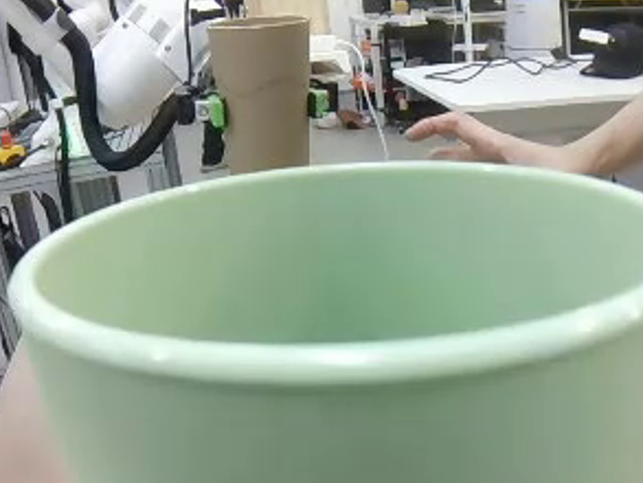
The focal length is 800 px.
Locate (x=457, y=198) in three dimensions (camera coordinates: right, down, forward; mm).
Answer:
(21, -7, 123)

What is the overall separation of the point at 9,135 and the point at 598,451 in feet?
9.13

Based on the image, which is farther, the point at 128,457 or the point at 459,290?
the point at 459,290

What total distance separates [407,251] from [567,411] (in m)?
0.07

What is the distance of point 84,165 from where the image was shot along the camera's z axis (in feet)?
7.55

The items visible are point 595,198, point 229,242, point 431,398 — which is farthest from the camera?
point 229,242

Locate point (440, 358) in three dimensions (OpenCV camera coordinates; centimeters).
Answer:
(0.9, 0.9, 6.1)

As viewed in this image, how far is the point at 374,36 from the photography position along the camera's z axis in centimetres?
502.5

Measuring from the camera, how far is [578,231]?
107mm

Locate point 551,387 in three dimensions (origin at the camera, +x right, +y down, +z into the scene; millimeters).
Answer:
(20, 12, 64)

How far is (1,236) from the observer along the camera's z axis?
2.43 m

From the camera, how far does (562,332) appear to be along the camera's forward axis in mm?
63

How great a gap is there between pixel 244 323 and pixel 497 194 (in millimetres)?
45

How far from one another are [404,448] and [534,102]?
1.76 m

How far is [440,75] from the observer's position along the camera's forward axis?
81.34 inches

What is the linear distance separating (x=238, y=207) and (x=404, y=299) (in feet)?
0.10

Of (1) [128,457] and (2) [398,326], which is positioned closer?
(1) [128,457]

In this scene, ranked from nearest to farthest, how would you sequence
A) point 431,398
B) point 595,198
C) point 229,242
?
point 431,398 < point 595,198 < point 229,242

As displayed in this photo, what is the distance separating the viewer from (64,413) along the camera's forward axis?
0.07 metres

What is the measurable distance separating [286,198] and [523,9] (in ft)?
16.33

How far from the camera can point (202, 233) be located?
121 millimetres

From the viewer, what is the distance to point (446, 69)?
2.21m
